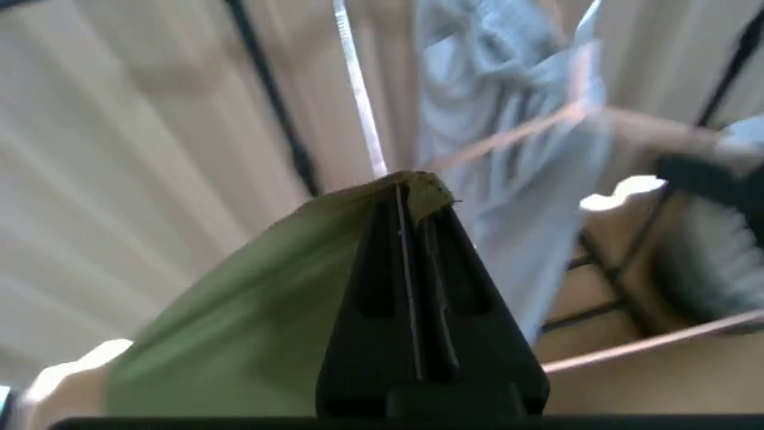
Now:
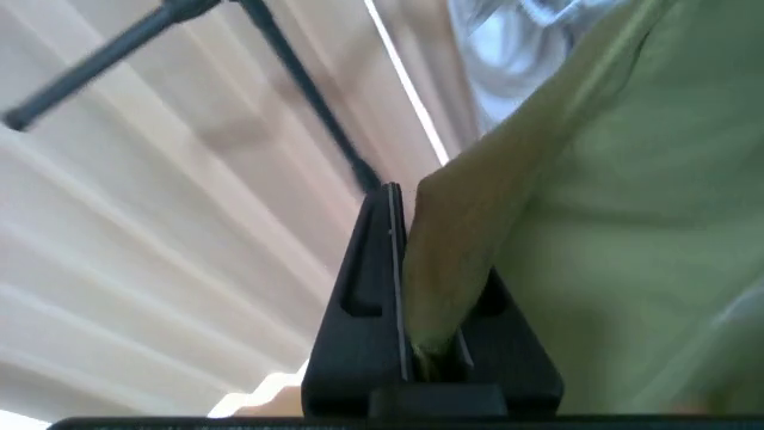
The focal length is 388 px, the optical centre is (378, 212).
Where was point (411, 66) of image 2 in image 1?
[363, 56]
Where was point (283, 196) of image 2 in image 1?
[211, 151]
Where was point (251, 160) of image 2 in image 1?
[182, 110]
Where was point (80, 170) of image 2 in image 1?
out of view
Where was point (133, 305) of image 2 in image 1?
[16, 233]
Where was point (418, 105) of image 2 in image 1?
[362, 94]
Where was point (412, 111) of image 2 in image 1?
[355, 98]
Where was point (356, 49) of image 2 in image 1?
[313, 27]
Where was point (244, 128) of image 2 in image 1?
[180, 76]
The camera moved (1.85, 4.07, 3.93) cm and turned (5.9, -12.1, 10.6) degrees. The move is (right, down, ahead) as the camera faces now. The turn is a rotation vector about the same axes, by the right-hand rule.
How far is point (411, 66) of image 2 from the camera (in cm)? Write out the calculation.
Same point in image 1: (363, 56)
Lens distortion: small
Corrected for the turn = (363, 56) rotated by (-5.9, 12.1, -10.6) degrees = (420, 98)
Parallax in y = 98 - 66 = 32 px
Pixels from centre = 98 - 212 = -114 px
Depth = (focal length · move down - pixels from centre · move ahead) / parallax = (388 · 4.07 - (-114) · 3.93) / 32 = (1579.16 - (-448.02)) / 32 = 2027.18 / 32 = 63.3 cm
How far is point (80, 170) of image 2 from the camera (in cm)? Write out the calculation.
Same point in image 1: out of view, so can't triangulate
Estimated depth ≈ 63.9 cm
